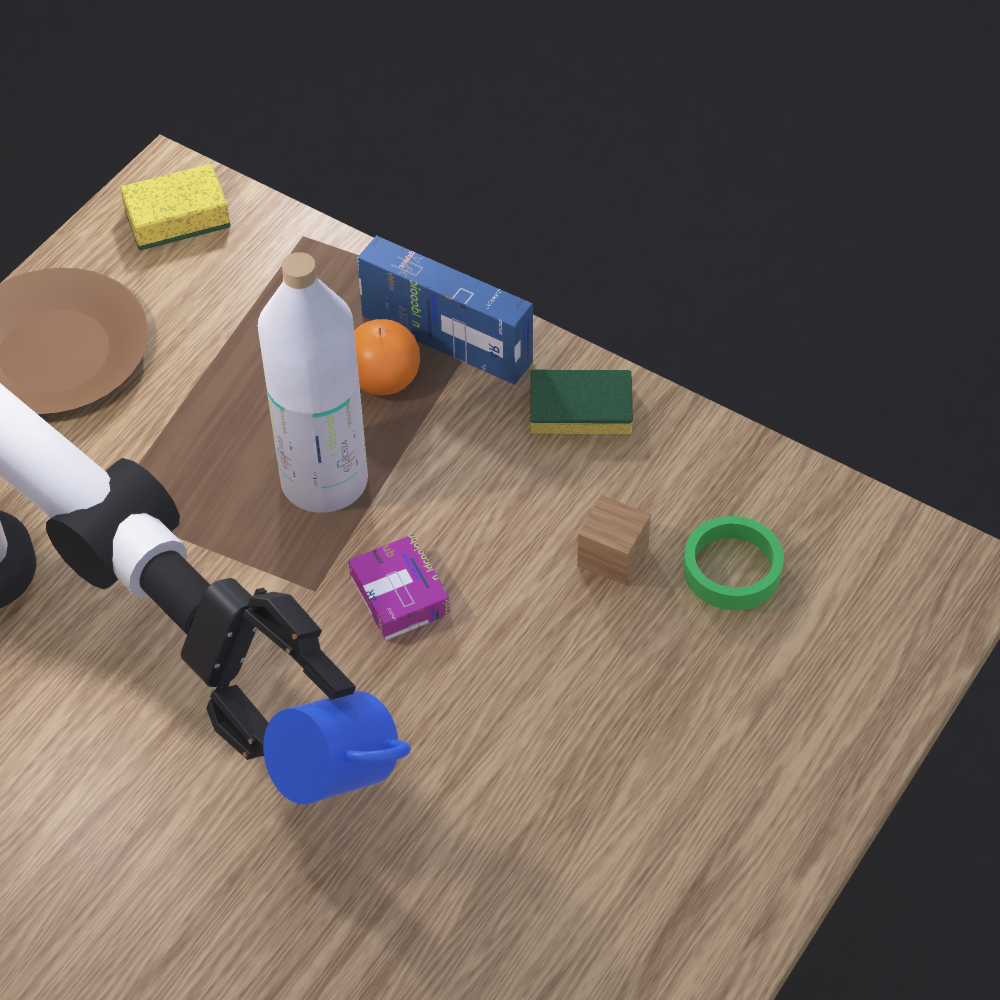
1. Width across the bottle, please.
0.09 m.
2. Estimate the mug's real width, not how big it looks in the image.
0.08 m.
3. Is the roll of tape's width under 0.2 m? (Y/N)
Y.
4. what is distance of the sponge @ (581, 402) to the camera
2.24 m.
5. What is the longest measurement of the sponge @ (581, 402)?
0.10 m.
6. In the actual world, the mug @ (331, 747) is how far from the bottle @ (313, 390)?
0.40 m.
